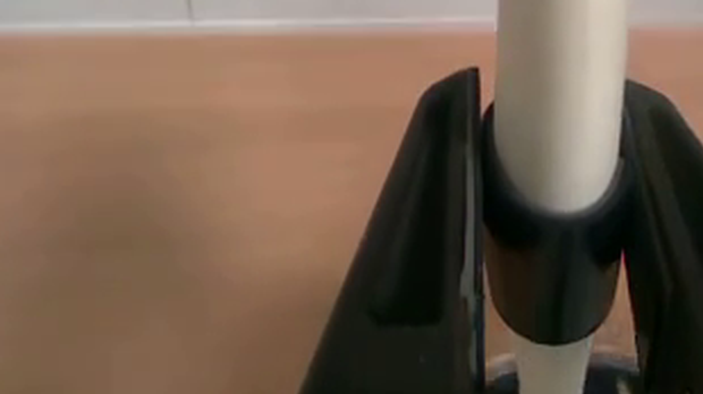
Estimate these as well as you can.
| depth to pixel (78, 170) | 47.8 cm |
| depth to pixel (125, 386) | 40.0 cm |
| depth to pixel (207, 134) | 50.2 cm |
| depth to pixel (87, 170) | 47.9 cm |
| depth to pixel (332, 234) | 46.4 cm |
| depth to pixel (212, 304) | 42.9 cm |
